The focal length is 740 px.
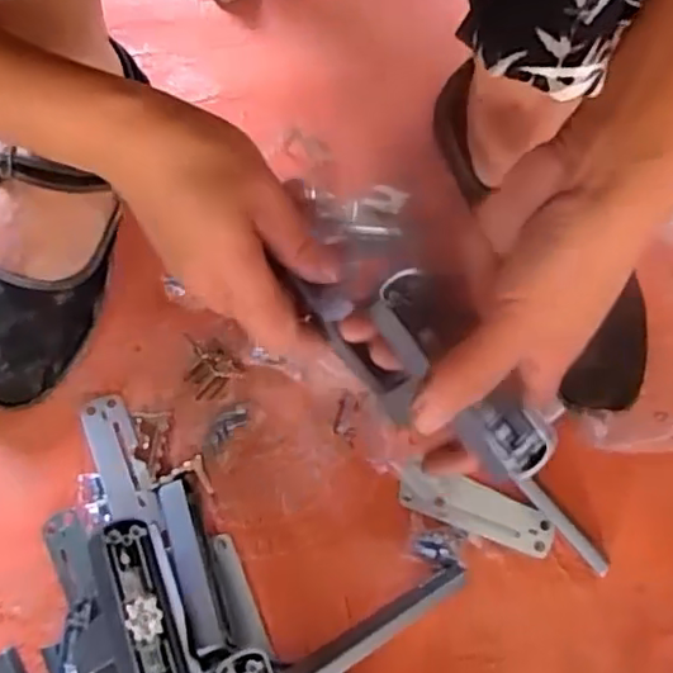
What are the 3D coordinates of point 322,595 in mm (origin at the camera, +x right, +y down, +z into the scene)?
(-8, 152, 447)

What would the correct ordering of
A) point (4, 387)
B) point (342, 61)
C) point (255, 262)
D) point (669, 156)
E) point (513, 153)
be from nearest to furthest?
point (669, 156) < point (255, 262) < point (513, 153) < point (4, 387) < point (342, 61)

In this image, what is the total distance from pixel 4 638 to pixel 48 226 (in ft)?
0.80

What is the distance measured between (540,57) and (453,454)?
19.3 centimetres

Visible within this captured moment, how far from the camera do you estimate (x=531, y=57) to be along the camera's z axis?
199 mm

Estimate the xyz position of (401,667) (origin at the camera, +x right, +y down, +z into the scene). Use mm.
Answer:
(38, 189, 436)

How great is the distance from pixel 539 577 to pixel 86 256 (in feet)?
1.12

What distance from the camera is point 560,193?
0.914 ft

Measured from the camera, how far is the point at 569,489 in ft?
1.53

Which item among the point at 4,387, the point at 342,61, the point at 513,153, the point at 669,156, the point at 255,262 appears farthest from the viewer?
the point at 342,61

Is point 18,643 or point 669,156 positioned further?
point 18,643

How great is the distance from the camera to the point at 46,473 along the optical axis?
18.43 inches

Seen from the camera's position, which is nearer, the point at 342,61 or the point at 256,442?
the point at 256,442

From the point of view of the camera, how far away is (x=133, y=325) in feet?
1.63

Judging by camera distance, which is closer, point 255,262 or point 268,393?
point 255,262

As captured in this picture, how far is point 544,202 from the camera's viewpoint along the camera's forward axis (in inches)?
11.17

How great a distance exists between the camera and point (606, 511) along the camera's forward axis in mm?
458

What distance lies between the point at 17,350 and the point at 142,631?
0.632 feet

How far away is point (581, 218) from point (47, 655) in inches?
14.51

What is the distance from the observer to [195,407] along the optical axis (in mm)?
486

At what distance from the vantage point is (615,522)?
456 millimetres

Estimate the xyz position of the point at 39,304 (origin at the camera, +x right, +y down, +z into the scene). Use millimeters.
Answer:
(-186, -21, 471)

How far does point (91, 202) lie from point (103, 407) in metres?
0.13
